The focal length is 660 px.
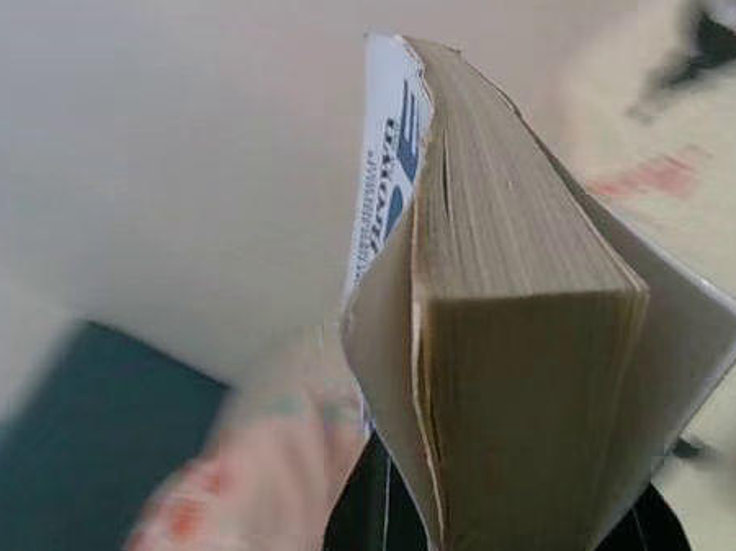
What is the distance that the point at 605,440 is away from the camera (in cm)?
6.2

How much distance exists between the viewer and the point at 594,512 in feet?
0.207

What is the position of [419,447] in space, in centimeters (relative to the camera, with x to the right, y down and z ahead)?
(0.5, 1.7, 6.6)

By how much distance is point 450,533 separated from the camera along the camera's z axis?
63mm

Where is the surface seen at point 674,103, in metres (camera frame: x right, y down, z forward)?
(0.322, -0.181, 0.669)

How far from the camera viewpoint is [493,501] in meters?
0.062

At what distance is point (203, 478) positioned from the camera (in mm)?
1145

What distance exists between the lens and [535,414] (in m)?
0.061

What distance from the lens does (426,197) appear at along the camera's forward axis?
3.18 inches

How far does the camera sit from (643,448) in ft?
0.210

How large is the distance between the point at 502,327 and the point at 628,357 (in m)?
0.013

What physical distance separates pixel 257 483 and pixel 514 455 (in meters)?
0.968

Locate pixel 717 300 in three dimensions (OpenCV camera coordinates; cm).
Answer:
(3.6, 0.3, 6.4)

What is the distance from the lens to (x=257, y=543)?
91.0 cm
